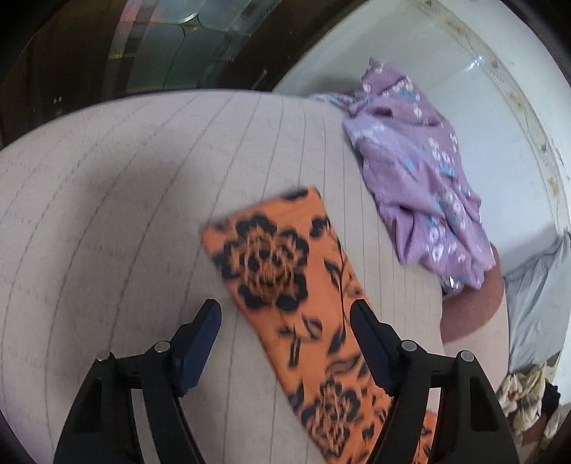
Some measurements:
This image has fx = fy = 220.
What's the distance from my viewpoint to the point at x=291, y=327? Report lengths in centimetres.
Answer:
11.9 centimetres.
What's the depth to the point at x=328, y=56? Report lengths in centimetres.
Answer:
45.4 centimetres.
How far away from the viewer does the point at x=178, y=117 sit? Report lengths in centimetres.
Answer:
12.2 centimetres.
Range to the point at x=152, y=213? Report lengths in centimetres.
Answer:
9.5 centimetres.
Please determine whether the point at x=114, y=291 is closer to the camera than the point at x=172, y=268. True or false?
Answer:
True.
